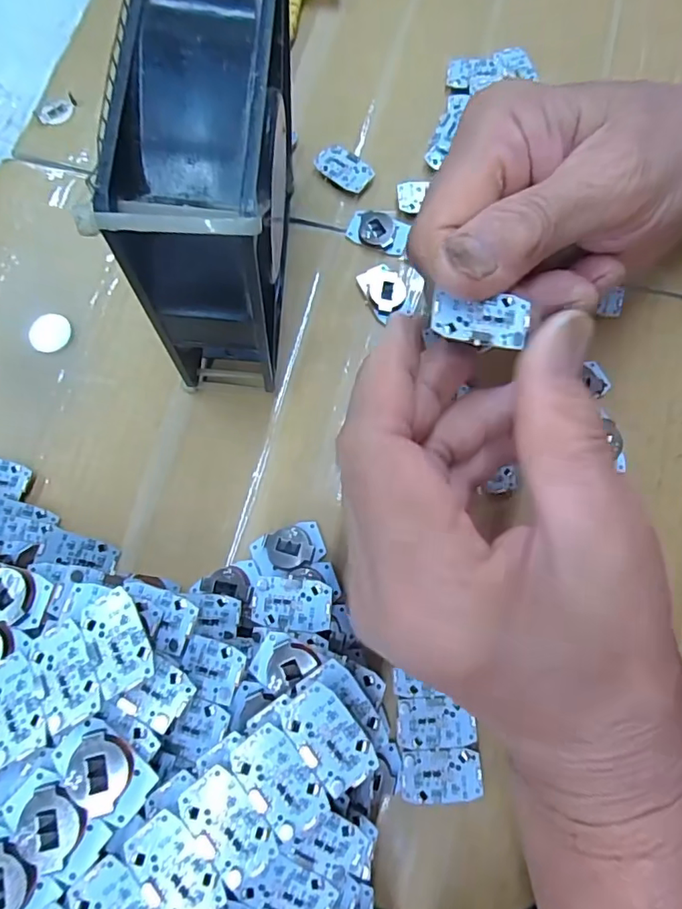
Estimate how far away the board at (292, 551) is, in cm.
22.1
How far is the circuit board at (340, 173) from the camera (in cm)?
26.6
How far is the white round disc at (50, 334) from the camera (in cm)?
25.0
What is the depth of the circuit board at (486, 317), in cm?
16.1
